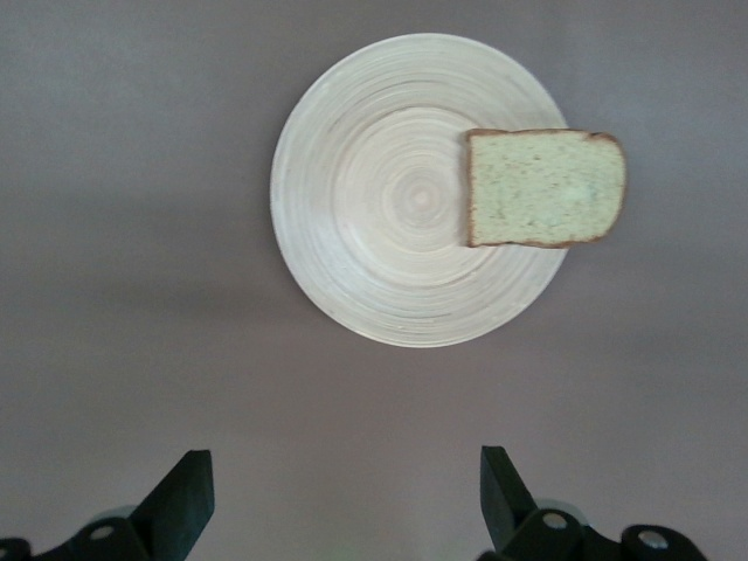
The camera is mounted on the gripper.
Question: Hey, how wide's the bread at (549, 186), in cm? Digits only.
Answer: 14.1

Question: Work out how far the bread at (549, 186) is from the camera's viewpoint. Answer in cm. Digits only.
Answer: 42.8

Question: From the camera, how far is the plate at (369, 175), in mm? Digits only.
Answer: 465

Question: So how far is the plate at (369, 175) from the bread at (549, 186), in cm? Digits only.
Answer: 17.6

